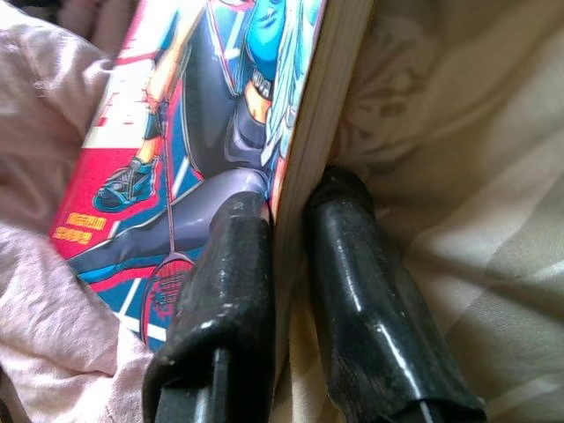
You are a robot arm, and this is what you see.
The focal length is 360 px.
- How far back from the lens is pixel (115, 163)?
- ~15.8cm
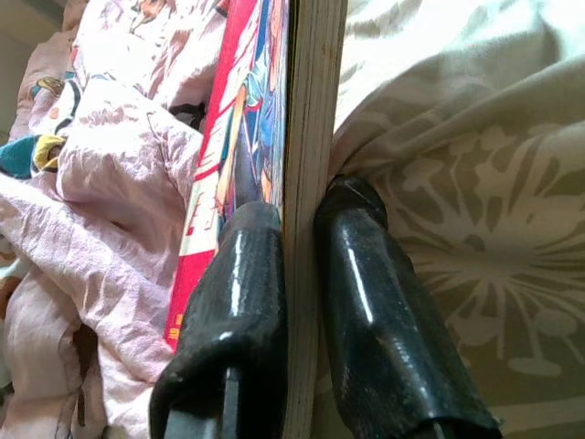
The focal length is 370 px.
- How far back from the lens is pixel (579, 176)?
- ~8.7cm
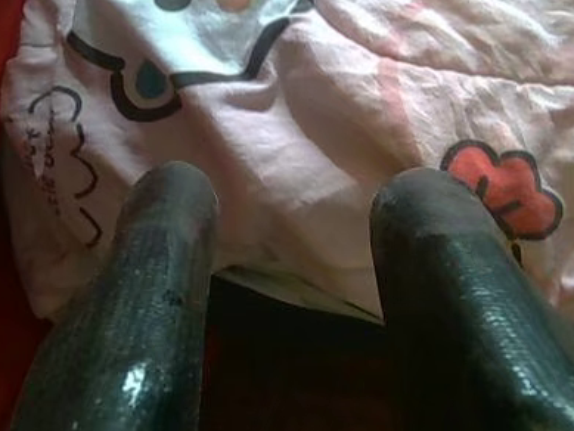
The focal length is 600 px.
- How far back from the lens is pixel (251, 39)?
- ~32.8cm
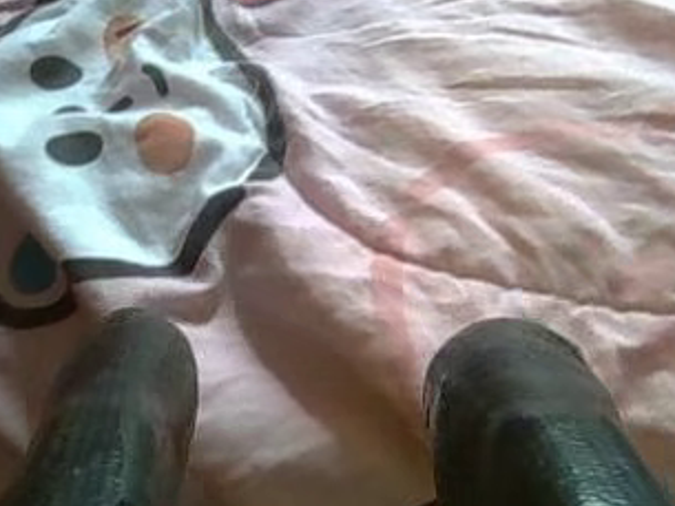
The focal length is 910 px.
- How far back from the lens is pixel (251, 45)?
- ~39.6cm
